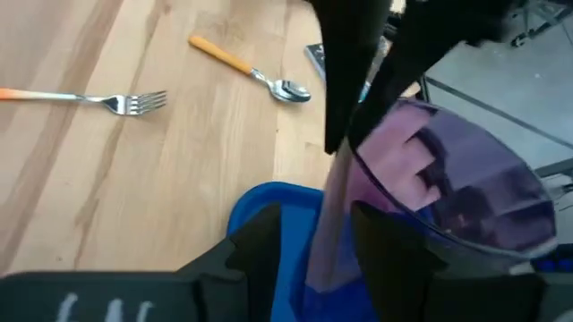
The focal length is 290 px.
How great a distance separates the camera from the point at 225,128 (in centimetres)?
38.2

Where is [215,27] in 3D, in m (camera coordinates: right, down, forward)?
(-0.110, -0.206, 0.438)

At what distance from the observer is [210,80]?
0.400 m

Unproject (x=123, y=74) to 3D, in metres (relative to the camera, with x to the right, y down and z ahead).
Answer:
(-0.201, -0.107, 0.350)

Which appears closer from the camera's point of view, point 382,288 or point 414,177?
point 382,288

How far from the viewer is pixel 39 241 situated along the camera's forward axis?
0.260 m

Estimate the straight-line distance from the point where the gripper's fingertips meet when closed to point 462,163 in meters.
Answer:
0.097

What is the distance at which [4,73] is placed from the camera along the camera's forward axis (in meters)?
0.297

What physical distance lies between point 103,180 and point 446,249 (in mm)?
327

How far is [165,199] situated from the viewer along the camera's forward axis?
319 mm

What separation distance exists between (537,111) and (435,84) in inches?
56.25

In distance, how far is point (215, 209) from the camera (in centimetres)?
33.8

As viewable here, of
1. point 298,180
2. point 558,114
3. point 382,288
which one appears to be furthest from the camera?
point 558,114

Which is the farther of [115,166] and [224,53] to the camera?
[224,53]

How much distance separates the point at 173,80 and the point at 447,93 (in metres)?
2.387

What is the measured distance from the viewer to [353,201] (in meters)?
0.109

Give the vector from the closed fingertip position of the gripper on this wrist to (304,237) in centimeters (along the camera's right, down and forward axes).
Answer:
(1.2, 7.8, 26.3)

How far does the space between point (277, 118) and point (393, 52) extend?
32.8 centimetres

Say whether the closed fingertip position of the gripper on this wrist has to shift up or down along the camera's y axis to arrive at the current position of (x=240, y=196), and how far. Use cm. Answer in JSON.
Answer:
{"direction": "down", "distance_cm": 2.3}

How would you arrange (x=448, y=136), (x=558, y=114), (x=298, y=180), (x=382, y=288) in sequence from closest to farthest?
(x=382, y=288)
(x=448, y=136)
(x=298, y=180)
(x=558, y=114)

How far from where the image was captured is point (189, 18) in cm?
42.3

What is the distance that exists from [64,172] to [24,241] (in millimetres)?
70

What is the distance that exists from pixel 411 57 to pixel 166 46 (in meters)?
0.376

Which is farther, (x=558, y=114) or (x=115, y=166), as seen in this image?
(x=558, y=114)

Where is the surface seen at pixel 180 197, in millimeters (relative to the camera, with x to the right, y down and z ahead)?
(-121, 40, 326)

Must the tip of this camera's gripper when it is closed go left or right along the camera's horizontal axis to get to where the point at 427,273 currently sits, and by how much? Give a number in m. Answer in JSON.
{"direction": "right", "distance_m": 0.018}

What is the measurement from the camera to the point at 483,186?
14.9 cm
